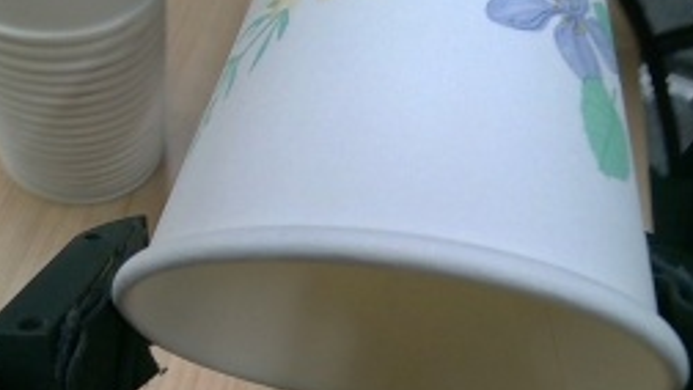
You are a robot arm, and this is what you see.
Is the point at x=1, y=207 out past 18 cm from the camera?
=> Yes.
